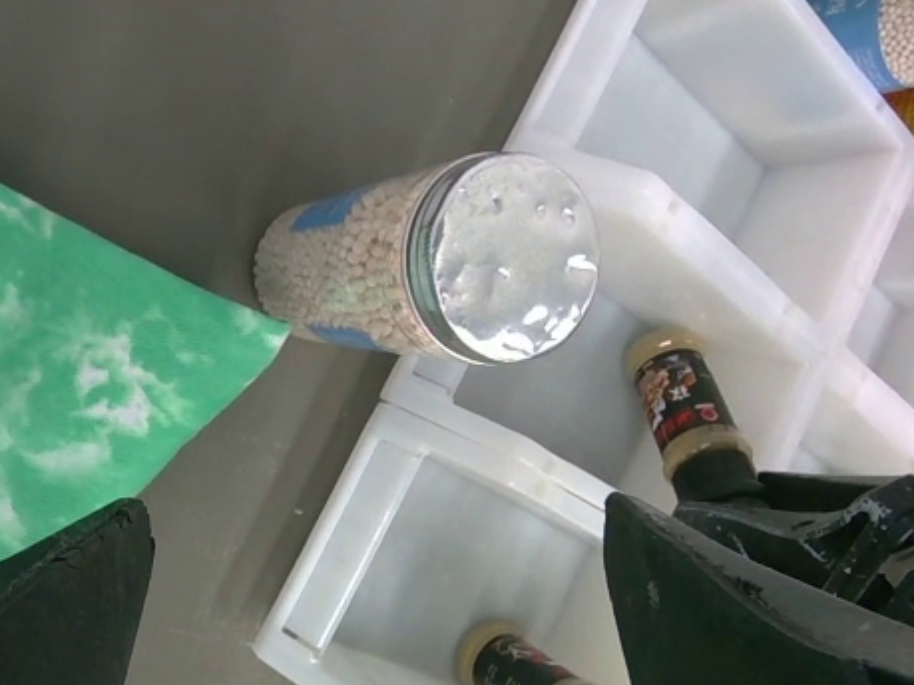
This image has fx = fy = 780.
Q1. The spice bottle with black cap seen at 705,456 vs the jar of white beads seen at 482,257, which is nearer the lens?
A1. The jar of white beads.

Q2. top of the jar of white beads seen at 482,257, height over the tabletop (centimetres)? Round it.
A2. Approx. 15 cm.

